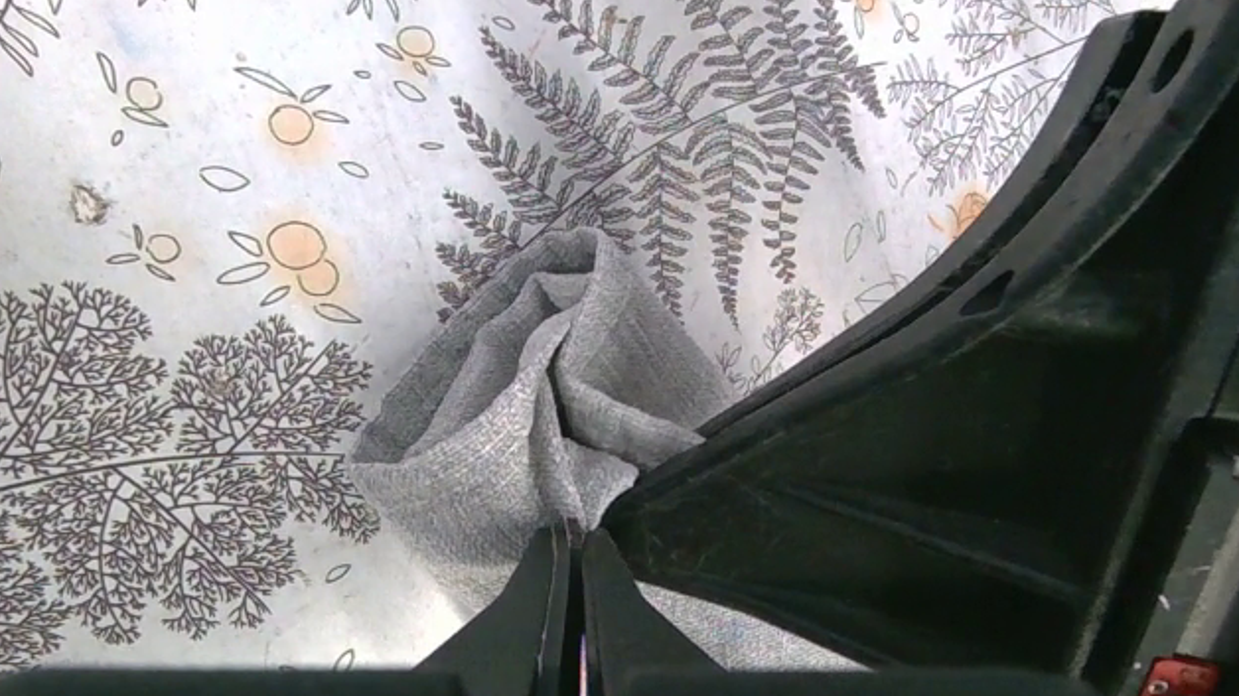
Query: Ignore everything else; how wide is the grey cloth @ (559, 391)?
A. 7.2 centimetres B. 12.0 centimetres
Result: A
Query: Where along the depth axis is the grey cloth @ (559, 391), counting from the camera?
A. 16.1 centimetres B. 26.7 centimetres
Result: A
